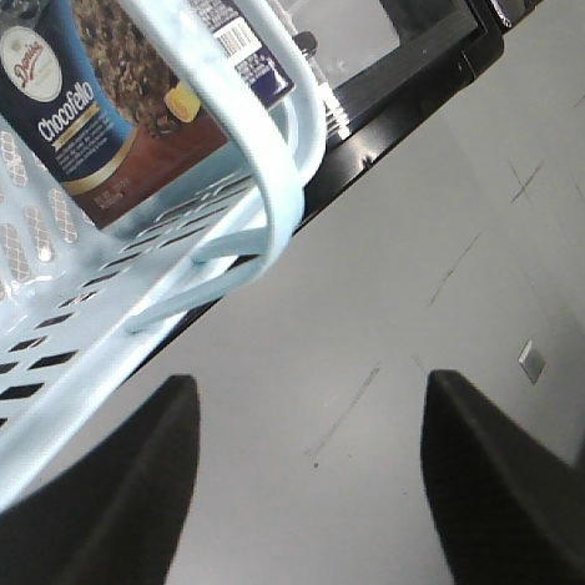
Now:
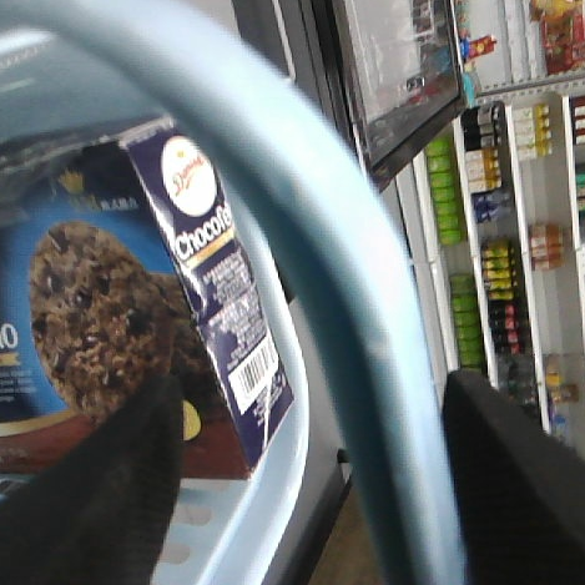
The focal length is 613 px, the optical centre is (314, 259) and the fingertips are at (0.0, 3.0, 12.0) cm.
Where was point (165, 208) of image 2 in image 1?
out of view
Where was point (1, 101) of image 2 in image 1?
out of view
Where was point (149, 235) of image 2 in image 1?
out of view
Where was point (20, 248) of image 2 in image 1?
[65, 14]
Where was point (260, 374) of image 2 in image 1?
[235, 48]
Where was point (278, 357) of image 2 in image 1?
[258, 38]
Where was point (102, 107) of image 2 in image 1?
out of view
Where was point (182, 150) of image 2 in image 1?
out of view
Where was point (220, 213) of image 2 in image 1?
out of view
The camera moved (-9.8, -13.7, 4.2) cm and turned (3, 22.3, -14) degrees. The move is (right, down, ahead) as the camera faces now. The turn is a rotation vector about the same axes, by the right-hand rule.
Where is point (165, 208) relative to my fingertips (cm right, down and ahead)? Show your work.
Match in image 1: out of view, so can't triangulate
Depth ≈ 17.4 cm
Right of the camera = (x − centre x) × depth ÷ focal length = (165 − 314) × 17.4 ÷ 613 = -4.2 cm
Down from the camera = (y − centre y) × depth ÷ focal length = (208 − 259) × 17.4 ÷ 613 = -1.4 cm
From the fingertips = (right, down, depth) − fingertips = (-4.2, -1.4, 17.4) − (0.0, 3.0, 12.0) = (-4.2, -4.4, 5.4) cm
Between the fingers? no
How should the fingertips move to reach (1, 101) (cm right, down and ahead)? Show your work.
Match in image 1: out of view, so can't triangulate
Depth ≈ 23.0 cm
Right of the camera = (x − centre x) × depth ÷ focal length = (1 − 314) × 23.0 ÷ 613 = -11.7 cm
Down from the camera = (y − centre y) × depth ÷ focal length = (101 − 259) × 23.0 ÷ 613 = -5.9 cm
From the fingertips = (right, down, depth) − fingertips = (-11.7, -5.9, 23.0) − (0.0, 3.0, 12.0) = (-11.7, -8.9, 11.0) cm
Between the fingers? no
